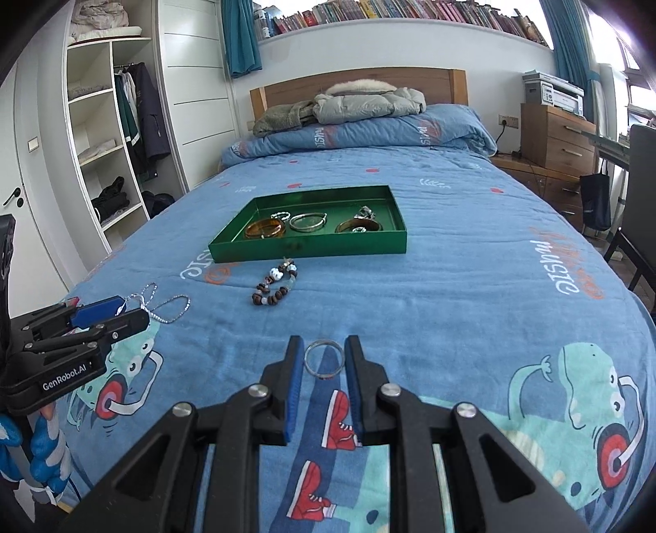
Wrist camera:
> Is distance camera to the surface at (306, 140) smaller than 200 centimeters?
yes
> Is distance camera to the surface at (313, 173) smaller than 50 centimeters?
no
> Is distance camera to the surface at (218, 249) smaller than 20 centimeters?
no
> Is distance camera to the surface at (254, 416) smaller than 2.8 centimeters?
no
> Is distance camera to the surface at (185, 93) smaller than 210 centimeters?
yes
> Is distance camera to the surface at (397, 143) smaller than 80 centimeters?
no
